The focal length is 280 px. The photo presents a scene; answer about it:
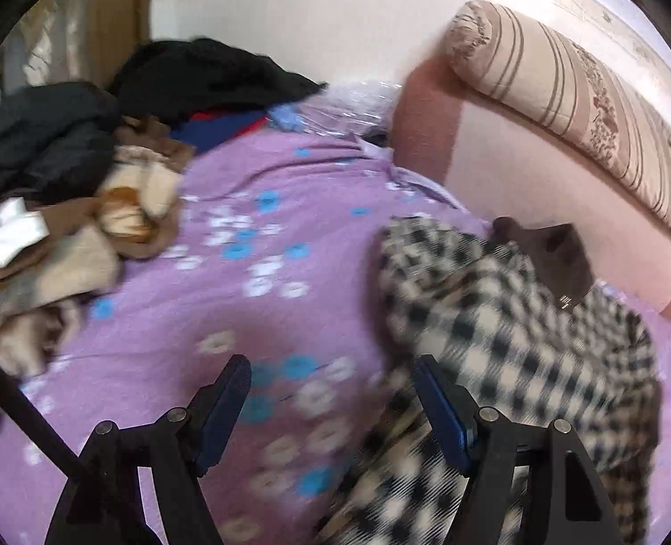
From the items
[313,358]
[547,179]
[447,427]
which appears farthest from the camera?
[547,179]

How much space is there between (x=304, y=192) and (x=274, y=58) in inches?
21.96

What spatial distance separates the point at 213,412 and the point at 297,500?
95mm

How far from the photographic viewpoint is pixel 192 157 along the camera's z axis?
306 mm

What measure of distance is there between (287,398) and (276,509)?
0.236 feet

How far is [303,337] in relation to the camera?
0.189 m

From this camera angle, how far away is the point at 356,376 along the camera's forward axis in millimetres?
173

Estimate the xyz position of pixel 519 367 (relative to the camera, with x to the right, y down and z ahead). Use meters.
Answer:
(0.116, 0.058, 0.136)

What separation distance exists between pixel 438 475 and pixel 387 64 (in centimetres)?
69.9

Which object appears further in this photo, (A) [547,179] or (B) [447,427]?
(A) [547,179]

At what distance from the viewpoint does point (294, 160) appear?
1.034 ft

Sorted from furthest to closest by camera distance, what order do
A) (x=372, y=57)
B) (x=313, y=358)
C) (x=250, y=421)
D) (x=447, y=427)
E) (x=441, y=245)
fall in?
(x=372, y=57) > (x=441, y=245) > (x=313, y=358) > (x=250, y=421) > (x=447, y=427)

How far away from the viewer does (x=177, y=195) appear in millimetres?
257

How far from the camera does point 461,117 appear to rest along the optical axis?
32.2 centimetres

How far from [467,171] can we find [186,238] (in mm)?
377

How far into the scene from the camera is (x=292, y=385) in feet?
0.535

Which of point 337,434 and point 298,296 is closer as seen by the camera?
point 337,434

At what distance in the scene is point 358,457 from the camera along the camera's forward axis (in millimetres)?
132

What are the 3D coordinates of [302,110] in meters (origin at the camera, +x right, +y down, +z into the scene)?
(-0.058, -0.291, 0.430)

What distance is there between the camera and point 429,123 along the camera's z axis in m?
0.348

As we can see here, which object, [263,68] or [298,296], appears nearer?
[298,296]

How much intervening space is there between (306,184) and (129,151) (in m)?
0.232

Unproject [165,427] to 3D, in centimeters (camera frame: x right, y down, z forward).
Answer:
(-5.0, 4.4, 5.9)
